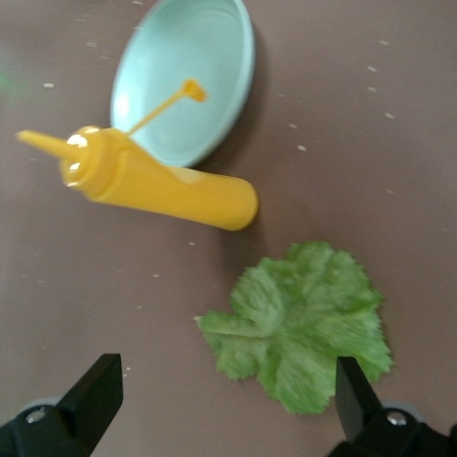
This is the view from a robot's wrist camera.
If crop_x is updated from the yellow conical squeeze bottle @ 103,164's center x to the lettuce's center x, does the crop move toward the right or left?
right
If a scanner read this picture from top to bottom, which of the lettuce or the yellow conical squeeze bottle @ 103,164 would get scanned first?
the yellow conical squeeze bottle
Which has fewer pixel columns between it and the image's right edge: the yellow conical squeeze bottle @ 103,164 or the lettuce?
the lettuce
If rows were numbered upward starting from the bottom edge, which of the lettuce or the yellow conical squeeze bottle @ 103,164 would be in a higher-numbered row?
the yellow conical squeeze bottle
